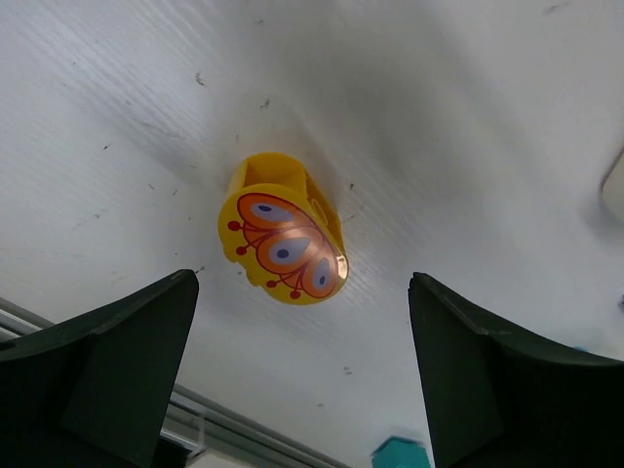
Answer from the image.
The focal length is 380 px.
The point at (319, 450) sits 11.8 inches from the camera.
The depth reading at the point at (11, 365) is 2.4 inches.
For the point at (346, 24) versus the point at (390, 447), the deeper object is the point at (390, 447).
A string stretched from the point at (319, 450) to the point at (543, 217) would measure 9.3 inches.
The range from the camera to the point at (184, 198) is 6.8 inches.
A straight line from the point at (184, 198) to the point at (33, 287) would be 3.9 inches long.
